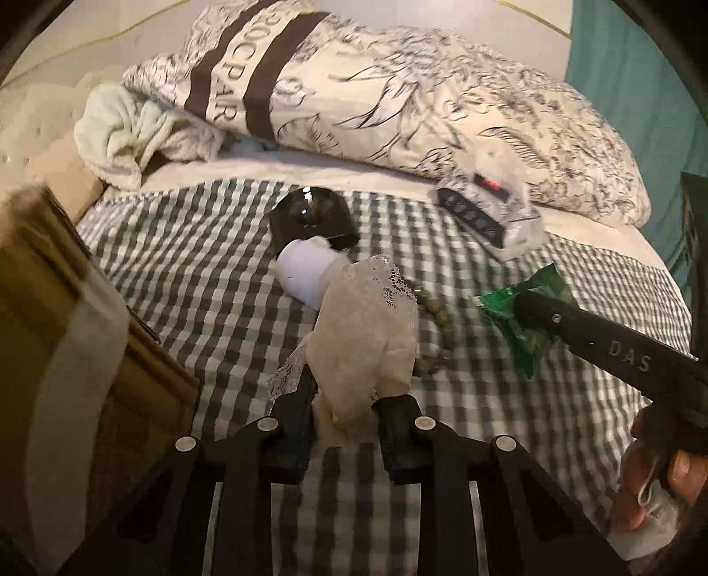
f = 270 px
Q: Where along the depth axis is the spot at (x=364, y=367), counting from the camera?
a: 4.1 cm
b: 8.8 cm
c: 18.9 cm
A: b
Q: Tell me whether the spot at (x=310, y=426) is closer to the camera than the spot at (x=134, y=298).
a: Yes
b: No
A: a
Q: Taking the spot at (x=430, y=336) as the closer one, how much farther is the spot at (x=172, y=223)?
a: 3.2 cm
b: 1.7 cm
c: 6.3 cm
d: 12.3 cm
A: c
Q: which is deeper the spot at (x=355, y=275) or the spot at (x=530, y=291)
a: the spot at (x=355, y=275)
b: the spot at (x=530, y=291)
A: b
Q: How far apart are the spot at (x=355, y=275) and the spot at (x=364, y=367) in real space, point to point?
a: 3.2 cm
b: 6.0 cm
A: a
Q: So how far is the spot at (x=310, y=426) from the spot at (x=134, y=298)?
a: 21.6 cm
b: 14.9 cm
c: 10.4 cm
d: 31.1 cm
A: a
